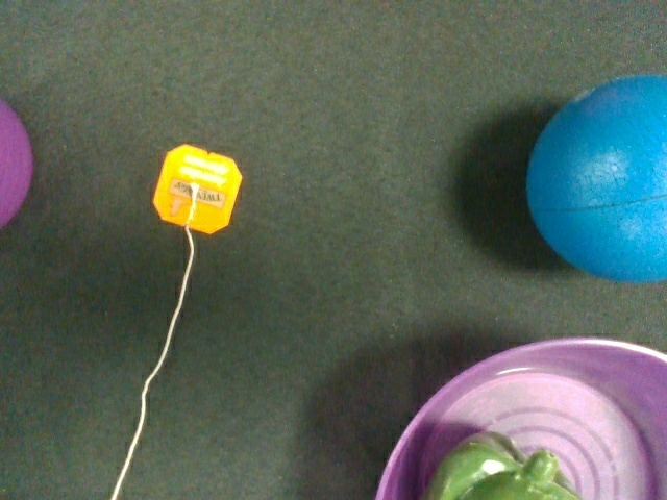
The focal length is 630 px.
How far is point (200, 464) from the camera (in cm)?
23.0
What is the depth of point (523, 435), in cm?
22.6
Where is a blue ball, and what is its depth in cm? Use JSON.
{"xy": [603, 180], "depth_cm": 17.7}
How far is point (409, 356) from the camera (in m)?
0.228
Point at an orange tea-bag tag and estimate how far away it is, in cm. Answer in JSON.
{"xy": [197, 189], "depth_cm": 22.4}
